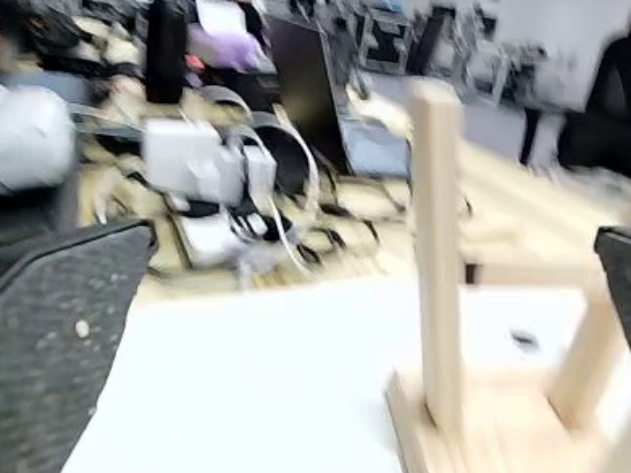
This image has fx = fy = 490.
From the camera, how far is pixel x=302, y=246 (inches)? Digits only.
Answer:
23.0
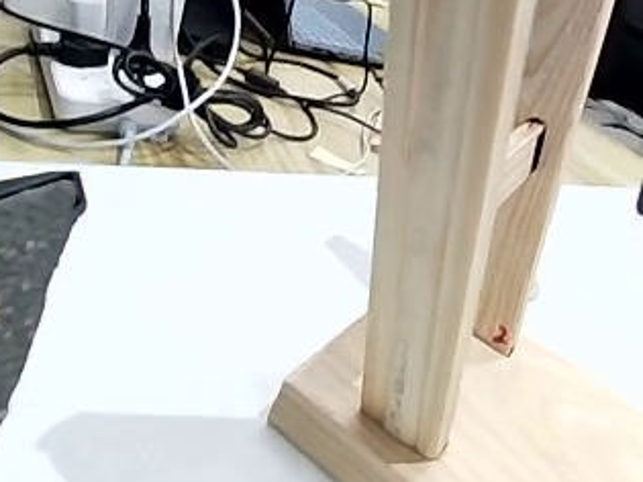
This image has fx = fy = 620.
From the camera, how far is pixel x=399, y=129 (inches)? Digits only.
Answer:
7.5
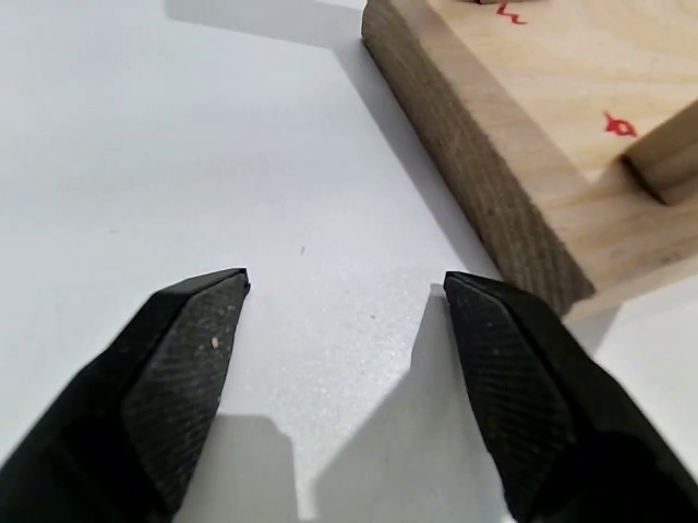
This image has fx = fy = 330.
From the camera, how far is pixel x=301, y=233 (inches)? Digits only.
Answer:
4.3
